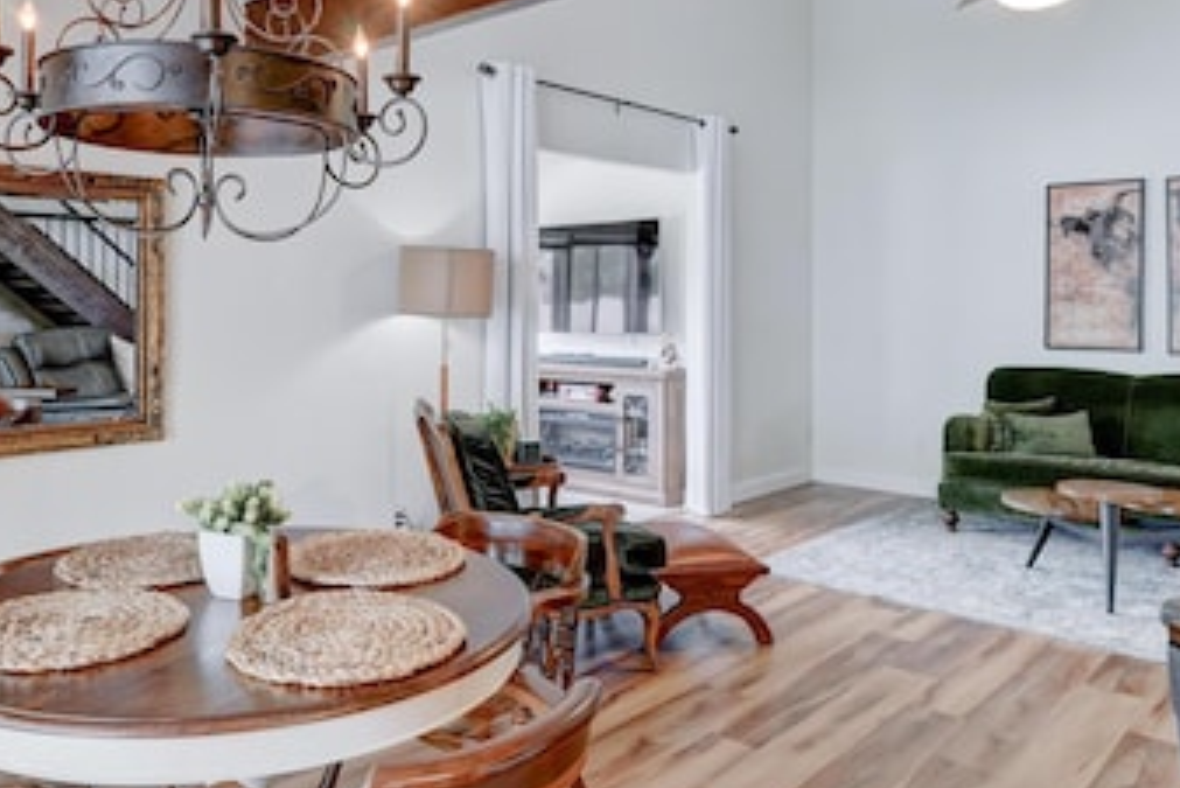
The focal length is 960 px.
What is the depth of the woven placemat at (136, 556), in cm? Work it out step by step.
Edges: (53, 568), (199, 558)
Actual size ≈ 34.2 cm
Apparent size = √((199 - 53)² + (568 - 558)²) = 146 px
Depth = focal length × actual size / apparent size = 960 × 34.2 / 146 = 224.9 cm
